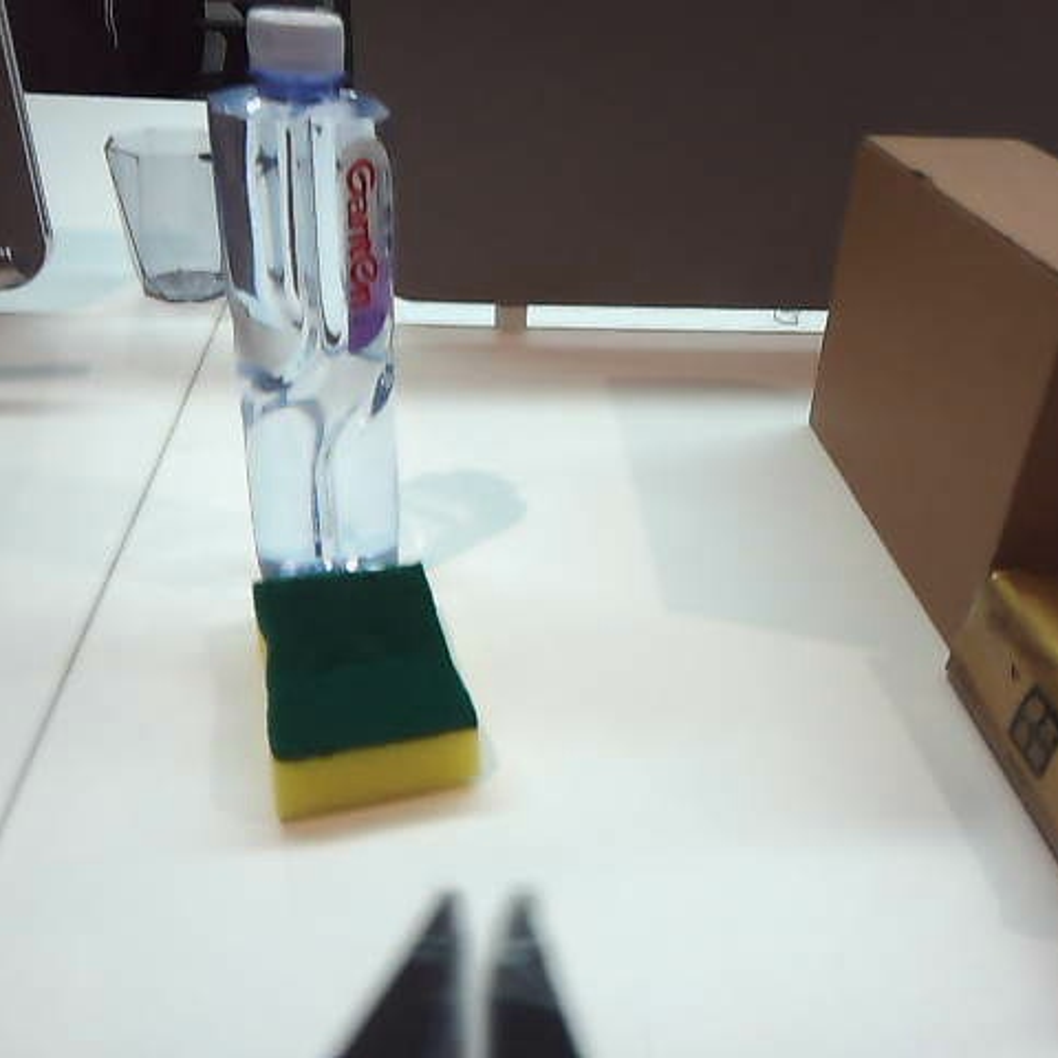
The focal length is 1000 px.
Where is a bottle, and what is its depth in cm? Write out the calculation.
Position in the image: (300, 155)
Edges: (231, 295), (391, 281)
Span in the image = sqrt((391 - 231)**2 + (295 - 281)**2) = 161 px
Real span ~ 5.9 cm
Depth = focal length * real span / span in the image = 1000 * 5.9 / 161 = 36.6 cm
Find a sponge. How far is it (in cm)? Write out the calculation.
Position in the image: (373, 721)
Edges: (269, 701), (460, 680)
Span in the image = sqrt((460 - 269)**2 + (701 - 680)**2) = 192 px
Real span ~ 6.7 cm
Depth = focal length * real span / span in the image = 1000 * 6.7 / 192 = 34.9 cm
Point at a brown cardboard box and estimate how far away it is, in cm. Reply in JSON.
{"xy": [1043, 364], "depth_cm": 36.8}
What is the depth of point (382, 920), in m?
0.31
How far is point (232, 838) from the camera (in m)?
0.34
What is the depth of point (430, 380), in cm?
65.1
